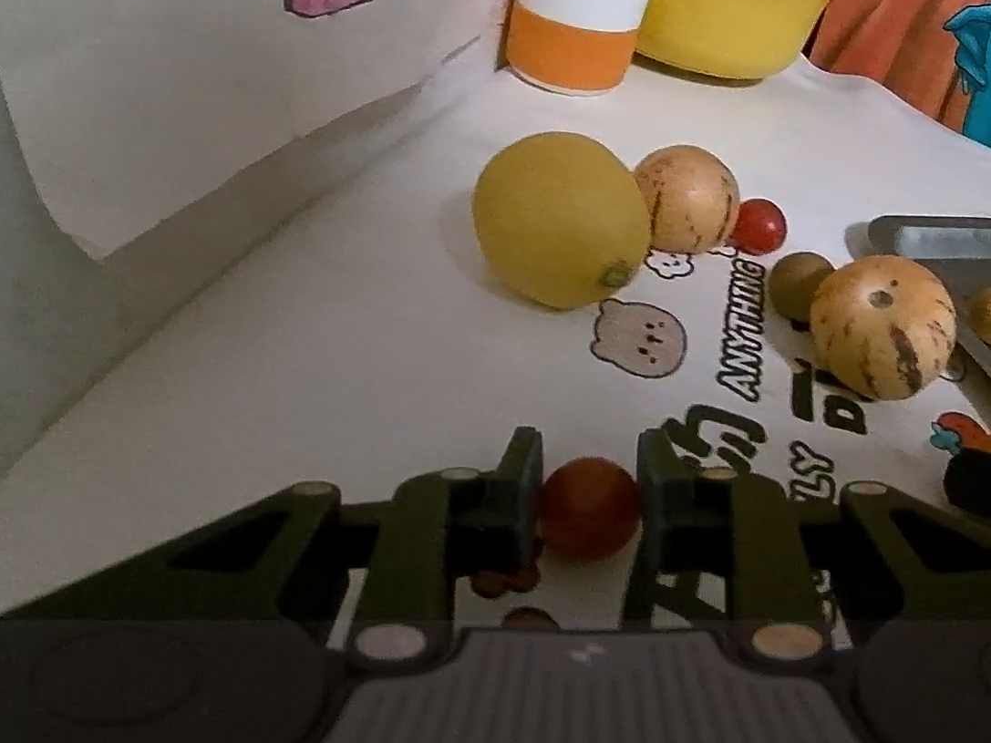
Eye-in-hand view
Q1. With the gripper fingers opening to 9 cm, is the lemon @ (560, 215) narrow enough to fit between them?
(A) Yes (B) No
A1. (A) Yes

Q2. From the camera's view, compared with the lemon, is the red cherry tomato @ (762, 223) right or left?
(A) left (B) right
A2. (B) right

